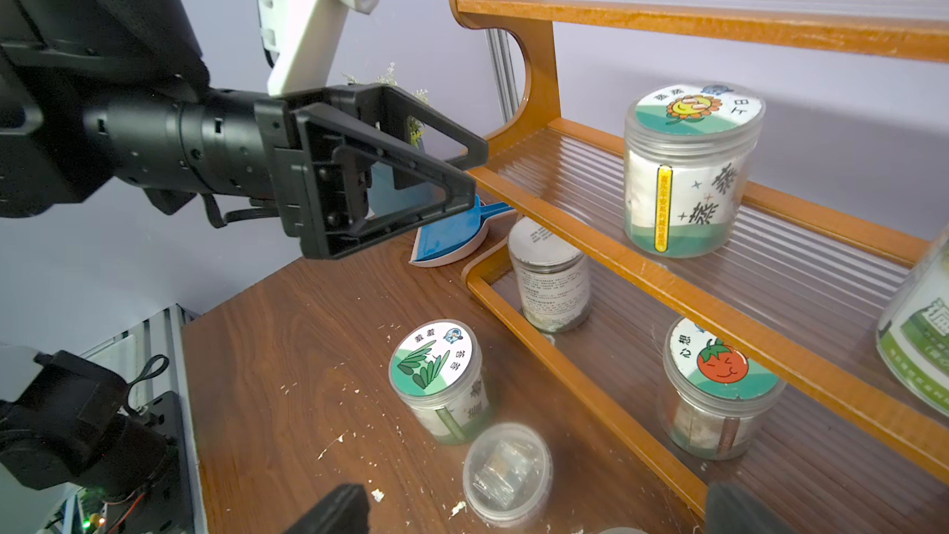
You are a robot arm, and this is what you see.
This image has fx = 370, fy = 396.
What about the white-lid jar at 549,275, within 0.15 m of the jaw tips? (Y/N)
N

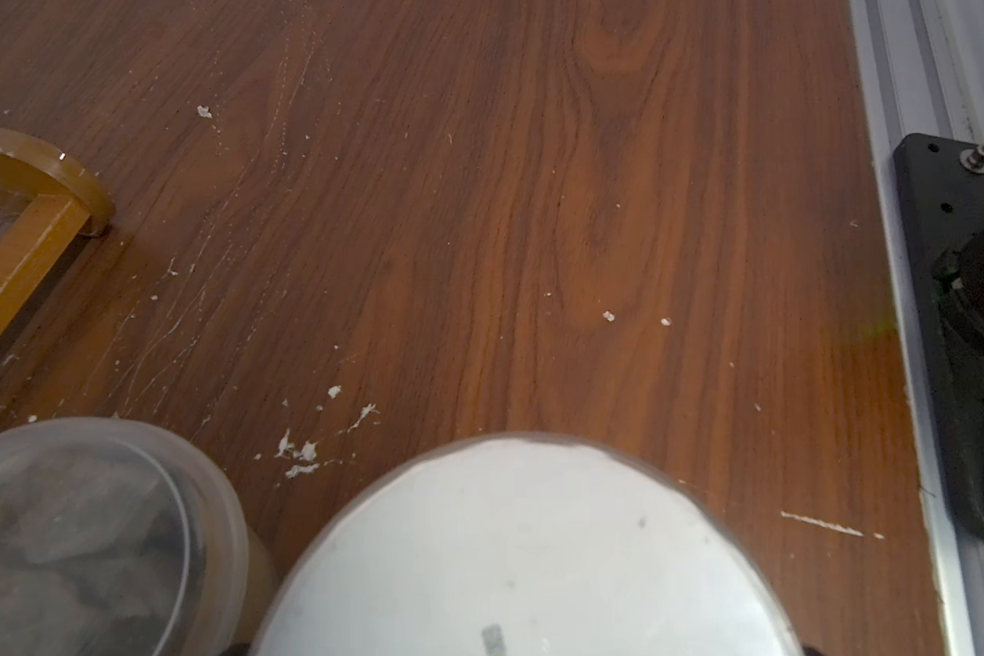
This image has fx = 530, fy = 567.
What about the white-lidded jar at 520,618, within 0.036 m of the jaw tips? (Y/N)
Y

